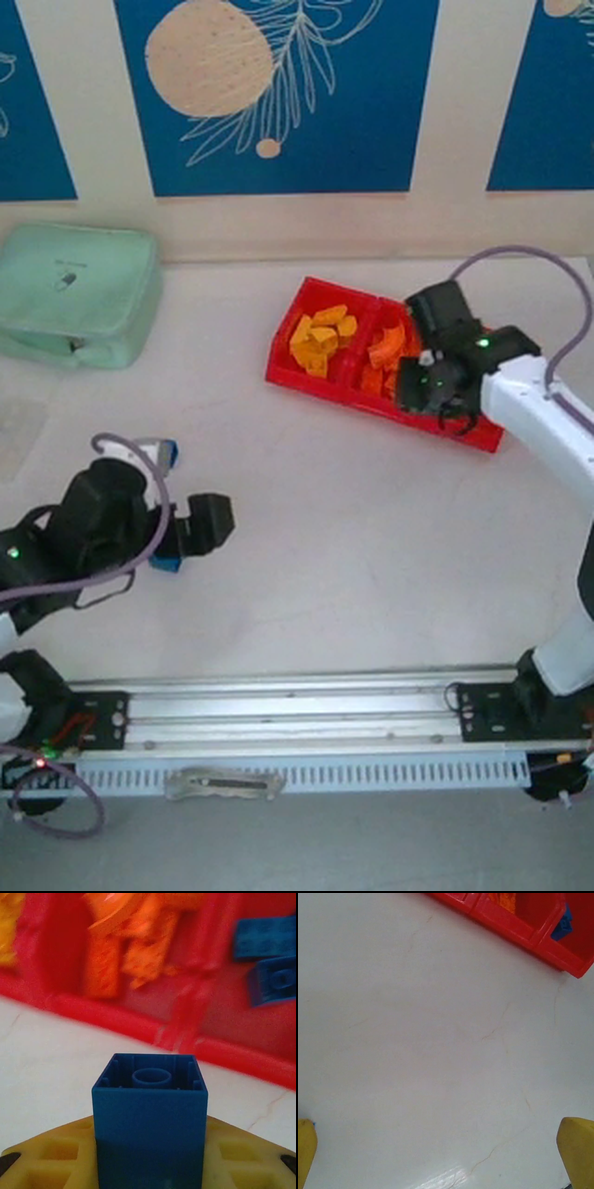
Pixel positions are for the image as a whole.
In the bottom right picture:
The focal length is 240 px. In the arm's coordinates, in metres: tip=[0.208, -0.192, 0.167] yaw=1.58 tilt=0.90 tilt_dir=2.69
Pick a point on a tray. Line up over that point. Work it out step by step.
Tray: pixel (515, 930)
Spot straight below the gripper: (354, 1126)
Error right in the image ≈ 0.198 m
Error up in the image ≈ 0.272 m
Image right, in the arm's axes = (cos(yaw), sin(yaw)) = (cos(1.58), sin(1.58)) = (-0.009, 1.000)
Image up, in the arm's axes = (-sin(yaw), cos(yaw)) = (-1.000, -0.009)
Move = error right · image right + error up · image up = 0.198 · (-0.009, 1.000) + 0.272 · (-1.000, -0.009) = (-0.274, 0.196) m
New position = tip + move = (0.208, -0.192) + (-0.274, 0.196) = (-0.066, 0.004) m
Length of the move = √((-0.274)² + 0.196²) = 0.337 m
Lined up before the move (within 0.02 m)? 0.337 ≥ 0.02, so no
